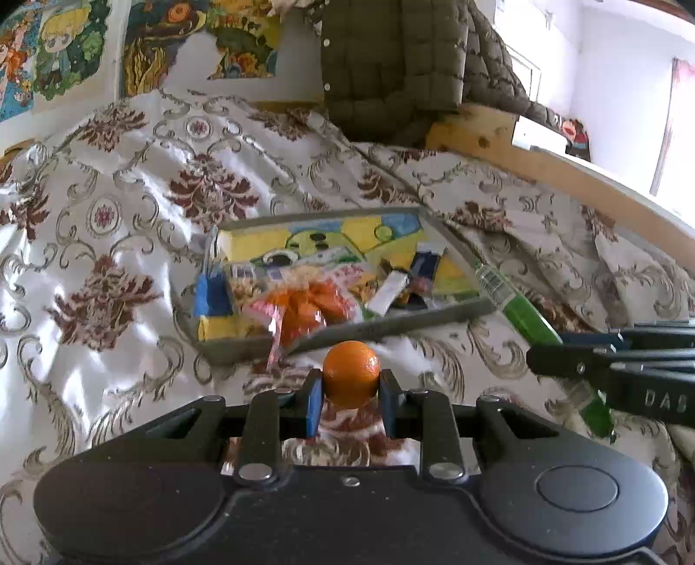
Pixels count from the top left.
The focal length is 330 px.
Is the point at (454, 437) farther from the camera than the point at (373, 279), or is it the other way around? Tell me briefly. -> The point at (373, 279) is the farther one.
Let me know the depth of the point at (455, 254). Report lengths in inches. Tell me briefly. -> The camera is 18.5 inches from the point at (455, 254).
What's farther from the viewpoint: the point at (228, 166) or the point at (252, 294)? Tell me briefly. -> The point at (228, 166) is the more distant one.
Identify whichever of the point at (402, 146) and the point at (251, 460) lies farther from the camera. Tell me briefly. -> The point at (402, 146) is further away.
